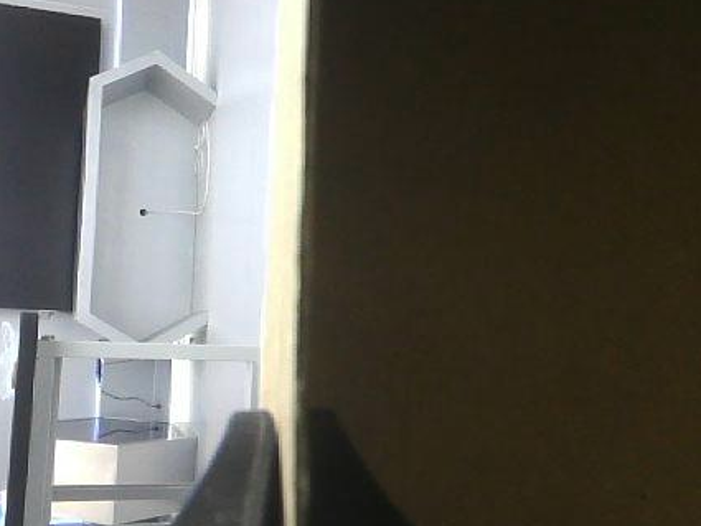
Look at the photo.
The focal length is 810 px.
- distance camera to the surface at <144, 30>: 16.4 feet
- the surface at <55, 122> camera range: 15.4 feet
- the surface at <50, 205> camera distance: 15.1 feet
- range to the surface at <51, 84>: 15.5 feet
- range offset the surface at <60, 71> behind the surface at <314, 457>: 15.2 feet
